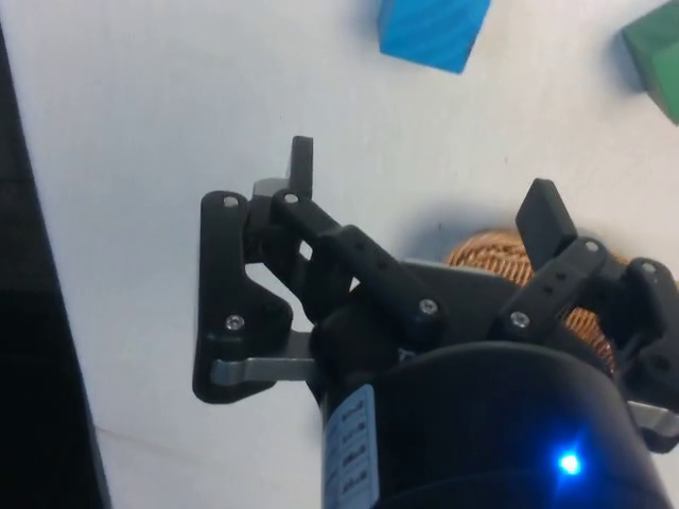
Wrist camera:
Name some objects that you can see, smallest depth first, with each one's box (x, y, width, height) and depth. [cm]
1. blue wooden block: [378, 0, 112, 73], 34.6 cm
2. brown wicker basket: [447, 230, 168, 141], 42.4 cm

